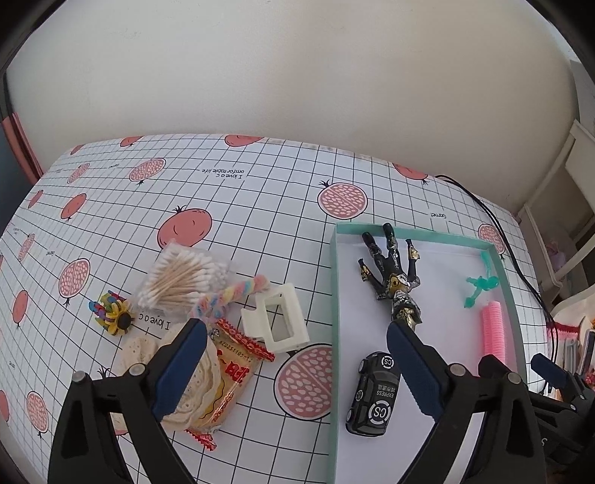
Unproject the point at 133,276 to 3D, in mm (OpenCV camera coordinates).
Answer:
(-186, 36, 212)

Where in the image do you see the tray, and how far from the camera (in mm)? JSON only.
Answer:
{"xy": [338, 300], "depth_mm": 178}

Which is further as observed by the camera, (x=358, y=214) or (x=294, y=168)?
(x=294, y=168)

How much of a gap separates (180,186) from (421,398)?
0.35 metres

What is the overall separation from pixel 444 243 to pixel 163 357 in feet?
0.96

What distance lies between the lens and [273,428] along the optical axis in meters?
0.14

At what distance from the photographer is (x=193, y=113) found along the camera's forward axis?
0.43m

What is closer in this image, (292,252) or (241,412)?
(241,412)

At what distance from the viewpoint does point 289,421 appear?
14.6 centimetres

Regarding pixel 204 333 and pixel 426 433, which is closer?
pixel 204 333

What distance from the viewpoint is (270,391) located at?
0.16 metres

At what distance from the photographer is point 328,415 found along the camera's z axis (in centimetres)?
15.0

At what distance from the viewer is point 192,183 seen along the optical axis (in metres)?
0.30

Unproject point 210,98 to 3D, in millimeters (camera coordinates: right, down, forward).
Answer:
(-181, -307, 397)

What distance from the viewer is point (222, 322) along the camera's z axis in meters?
0.18

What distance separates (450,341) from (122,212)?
447mm

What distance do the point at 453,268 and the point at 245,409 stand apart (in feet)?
0.89

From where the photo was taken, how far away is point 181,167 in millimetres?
326
